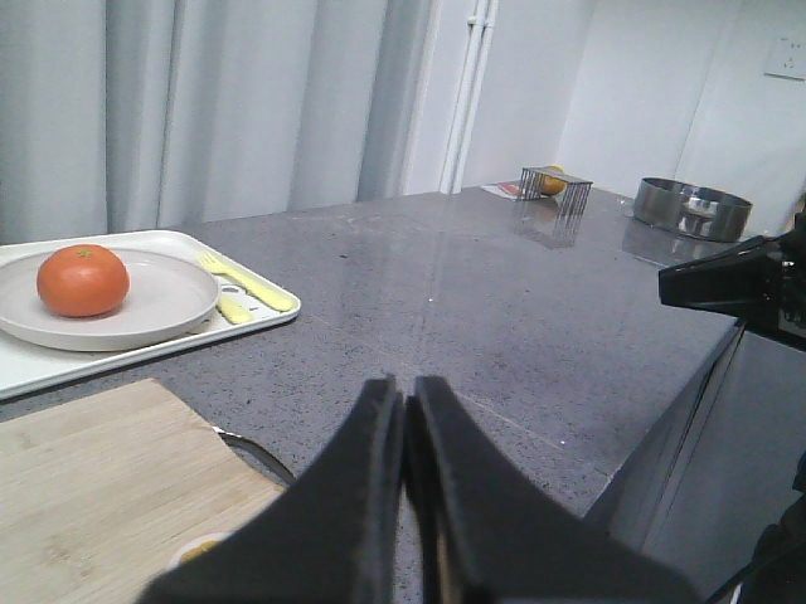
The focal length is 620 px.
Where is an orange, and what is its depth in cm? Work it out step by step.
Position in the image: (82, 282)
Edges: (83, 244), (83, 316)
Size in pixels = 316 − 244 = 72 px
Physical size ≈ 6.3 cm
Depth = focal length × physical size / size in pixels = 620 × 6.3 / 72 = 54.2 cm
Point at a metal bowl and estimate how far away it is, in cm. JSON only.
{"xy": [693, 210], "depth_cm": 133.2}
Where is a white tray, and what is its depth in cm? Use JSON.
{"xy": [32, 368], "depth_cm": 47.4}
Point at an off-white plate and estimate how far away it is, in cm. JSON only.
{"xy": [171, 295], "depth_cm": 63.3}
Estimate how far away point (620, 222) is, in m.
1.359
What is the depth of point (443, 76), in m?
1.201
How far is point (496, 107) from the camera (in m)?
1.386
